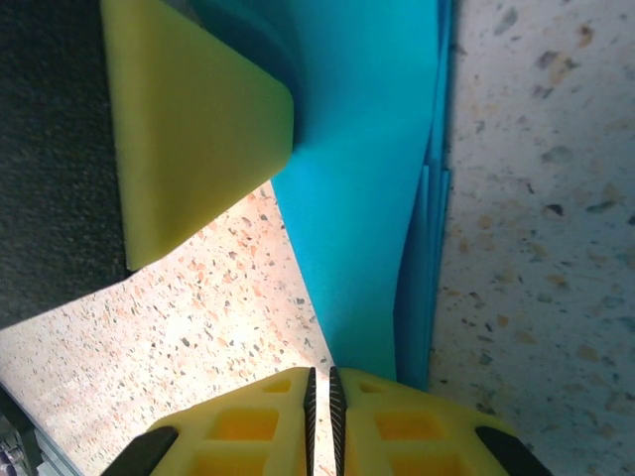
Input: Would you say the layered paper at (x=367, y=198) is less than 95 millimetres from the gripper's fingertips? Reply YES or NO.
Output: YES.
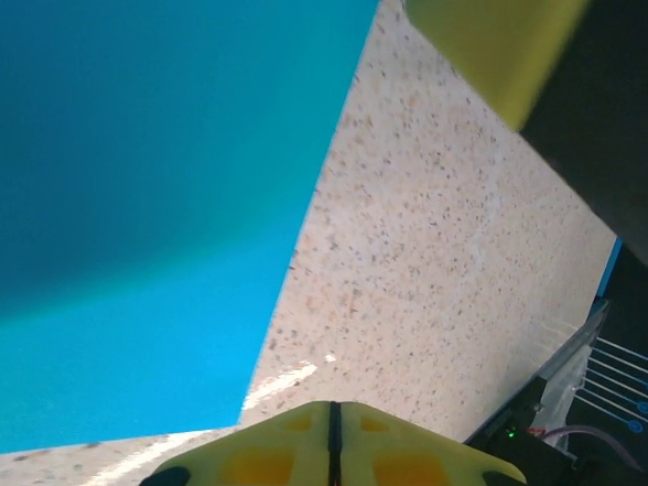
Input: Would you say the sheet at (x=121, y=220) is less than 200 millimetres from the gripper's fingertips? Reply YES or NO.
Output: YES.
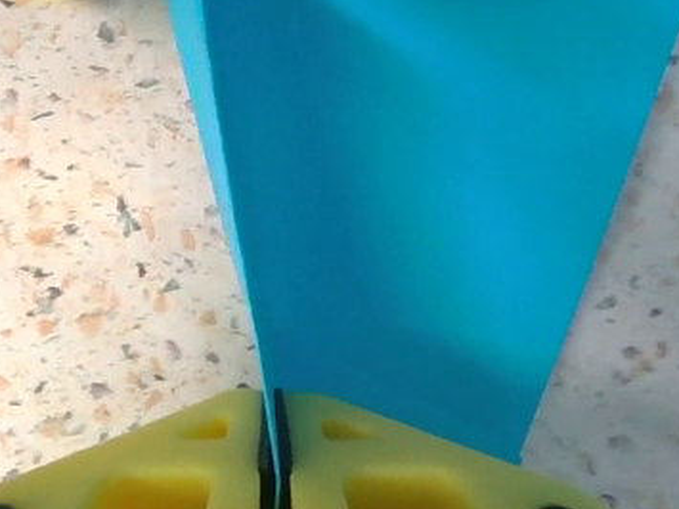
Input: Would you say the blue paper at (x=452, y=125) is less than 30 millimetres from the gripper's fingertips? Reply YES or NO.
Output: NO.
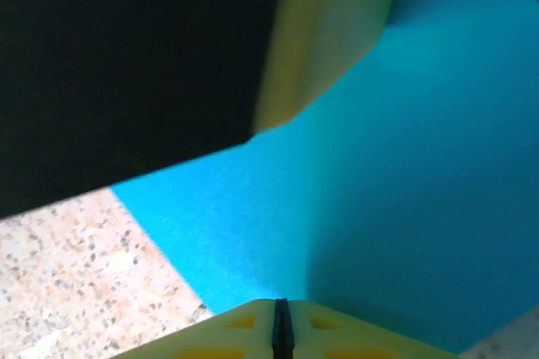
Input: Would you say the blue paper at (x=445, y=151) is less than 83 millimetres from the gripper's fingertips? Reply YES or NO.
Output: YES.
